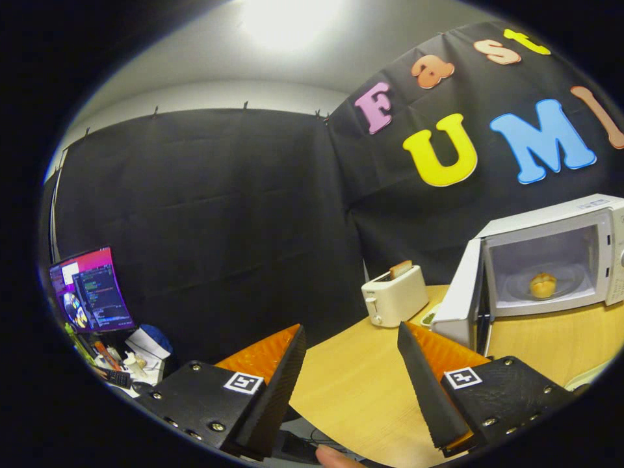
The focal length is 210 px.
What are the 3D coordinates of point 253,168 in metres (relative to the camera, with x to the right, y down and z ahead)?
(-0.282, -0.351, 0.934)

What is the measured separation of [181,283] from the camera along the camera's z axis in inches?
28.37

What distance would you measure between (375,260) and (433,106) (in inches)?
34.66

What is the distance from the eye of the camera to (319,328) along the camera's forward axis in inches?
34.48

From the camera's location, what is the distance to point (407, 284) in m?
0.540

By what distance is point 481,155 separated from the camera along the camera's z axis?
50.9 cm

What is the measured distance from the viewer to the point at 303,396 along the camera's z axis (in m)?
0.324

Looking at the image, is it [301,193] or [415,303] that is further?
[301,193]

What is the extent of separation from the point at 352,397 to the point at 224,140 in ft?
3.923

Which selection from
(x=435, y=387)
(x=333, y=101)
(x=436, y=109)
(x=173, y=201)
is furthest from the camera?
(x=333, y=101)

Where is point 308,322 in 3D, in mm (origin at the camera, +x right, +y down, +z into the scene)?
(-29, 445, 866)

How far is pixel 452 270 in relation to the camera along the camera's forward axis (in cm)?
68.9

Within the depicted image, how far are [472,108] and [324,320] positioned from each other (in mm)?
1194

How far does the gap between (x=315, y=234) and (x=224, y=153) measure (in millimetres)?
628

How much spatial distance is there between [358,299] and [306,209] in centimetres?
55.3

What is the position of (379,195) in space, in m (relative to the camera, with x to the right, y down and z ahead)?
(0.312, -0.211, 0.945)

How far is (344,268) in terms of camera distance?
0.986m

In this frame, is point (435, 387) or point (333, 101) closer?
point (435, 387)

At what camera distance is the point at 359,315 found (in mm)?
958

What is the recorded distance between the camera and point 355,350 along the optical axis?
0.474 m

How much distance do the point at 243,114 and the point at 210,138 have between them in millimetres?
261

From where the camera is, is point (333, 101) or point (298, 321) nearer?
point (298, 321)

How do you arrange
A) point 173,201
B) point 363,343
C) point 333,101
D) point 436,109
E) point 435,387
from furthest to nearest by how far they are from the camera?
point 333,101 → point 173,201 → point 436,109 → point 363,343 → point 435,387
